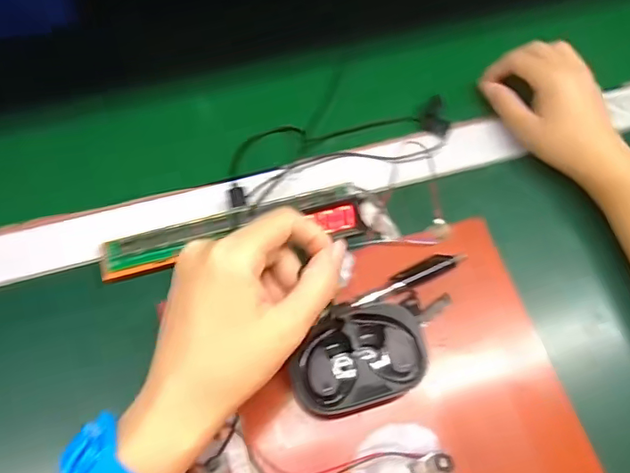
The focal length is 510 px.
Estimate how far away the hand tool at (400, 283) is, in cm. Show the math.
Edges: (351, 307), (460, 255)
Actual span across the line of sight ≈ 8.6 cm
Span in pixels = √((460 - 351)² + (307 - 255)²) = 121 px
Depth = focal length · actual span / span in pixels = 510 · 8.6 / 121 = 36.2 cm
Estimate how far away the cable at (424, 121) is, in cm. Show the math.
Edges: (228, 177), (443, 103)
Actual span across the line of sight ≈ 19.6 cm
Span in pixels = √((443 - 228)² + (177 - 103)²) = 227 px
Depth = focal length · actual span / span in pixels = 510 · 19.6 / 227 = 44.0 cm
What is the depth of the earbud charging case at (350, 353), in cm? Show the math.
Edges: (289, 361), (428, 361)
Actual span across the line of sight ≈ 9.1 cm
Span in pixels = 428 - 289 = 139 px
Depth = focal length · actual span / span in pixels = 510 · 9.1 / 139 = 33.4 cm
